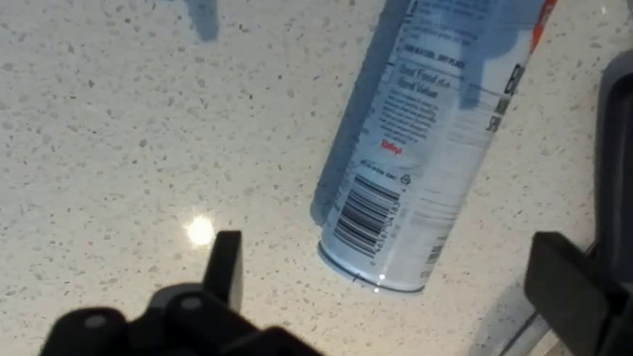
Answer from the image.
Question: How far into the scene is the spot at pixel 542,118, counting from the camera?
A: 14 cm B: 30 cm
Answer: B

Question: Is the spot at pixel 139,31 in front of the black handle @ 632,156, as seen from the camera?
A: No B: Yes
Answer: B

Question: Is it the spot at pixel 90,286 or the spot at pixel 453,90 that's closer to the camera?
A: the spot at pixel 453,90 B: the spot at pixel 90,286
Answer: A

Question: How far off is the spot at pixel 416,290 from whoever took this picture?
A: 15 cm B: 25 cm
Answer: B

